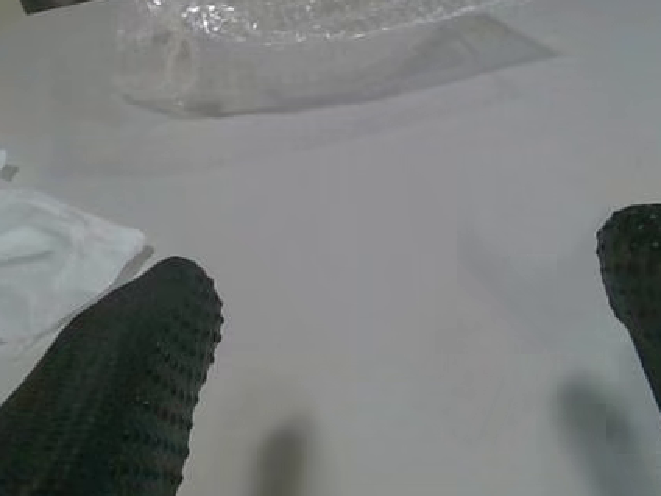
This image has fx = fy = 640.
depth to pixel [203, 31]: 27.0 cm
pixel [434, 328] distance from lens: 16.1 cm
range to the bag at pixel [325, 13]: 31.1 cm
